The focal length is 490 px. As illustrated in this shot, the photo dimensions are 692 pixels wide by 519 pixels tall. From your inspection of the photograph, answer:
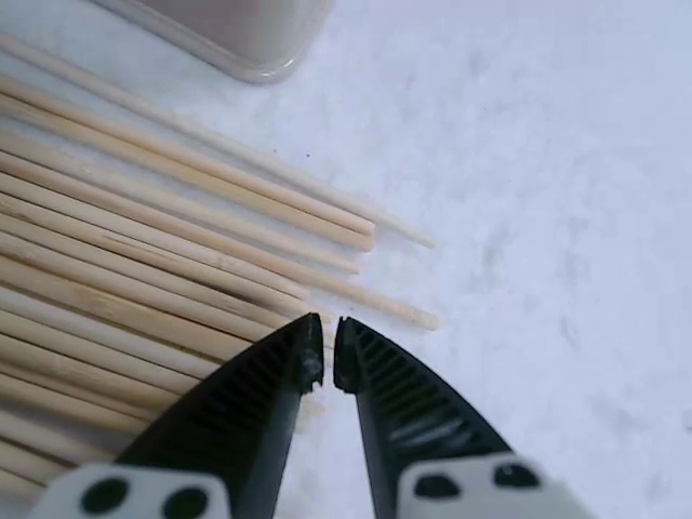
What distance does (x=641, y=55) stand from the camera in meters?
0.249

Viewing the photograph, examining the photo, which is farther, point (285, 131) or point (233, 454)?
point (285, 131)

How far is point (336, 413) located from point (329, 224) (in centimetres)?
6.6

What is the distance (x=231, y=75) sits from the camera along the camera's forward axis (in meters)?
0.183

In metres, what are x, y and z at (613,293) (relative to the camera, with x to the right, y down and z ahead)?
(0.115, 0.017, 0.207)

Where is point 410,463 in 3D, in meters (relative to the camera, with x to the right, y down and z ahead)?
(0.011, 0.034, 0.080)

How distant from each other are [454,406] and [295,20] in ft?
0.454

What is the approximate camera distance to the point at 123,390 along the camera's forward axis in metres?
0.149

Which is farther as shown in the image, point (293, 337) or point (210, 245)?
point (210, 245)

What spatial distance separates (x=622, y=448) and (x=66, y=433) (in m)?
0.195

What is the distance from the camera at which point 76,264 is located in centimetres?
15.5

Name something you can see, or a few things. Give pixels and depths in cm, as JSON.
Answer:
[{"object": "chopsticks", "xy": [118, 269], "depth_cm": 15.8}]

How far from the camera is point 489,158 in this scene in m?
0.208

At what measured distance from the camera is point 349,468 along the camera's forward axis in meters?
0.163

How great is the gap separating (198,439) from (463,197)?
147 mm

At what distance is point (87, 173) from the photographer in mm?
163

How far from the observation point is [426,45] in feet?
0.701

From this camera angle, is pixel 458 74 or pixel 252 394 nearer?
pixel 252 394
